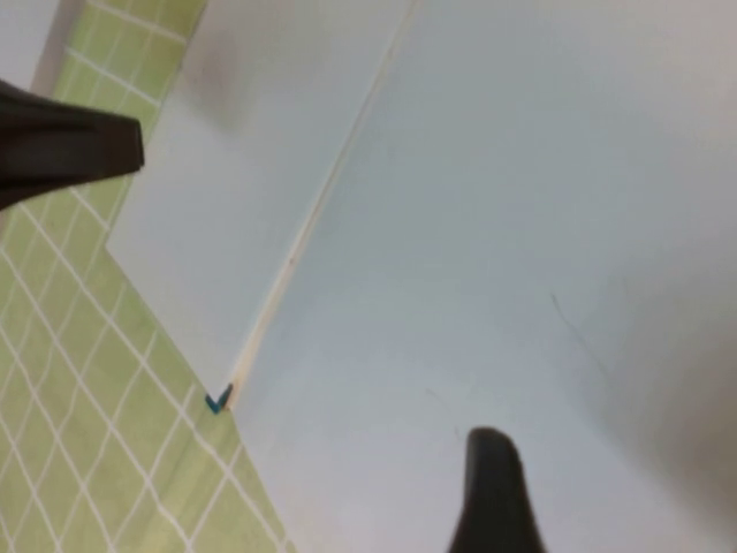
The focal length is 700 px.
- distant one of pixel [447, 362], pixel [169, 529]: pixel [169, 529]
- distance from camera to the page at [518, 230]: 20.3 cm
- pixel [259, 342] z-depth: 27.9 cm
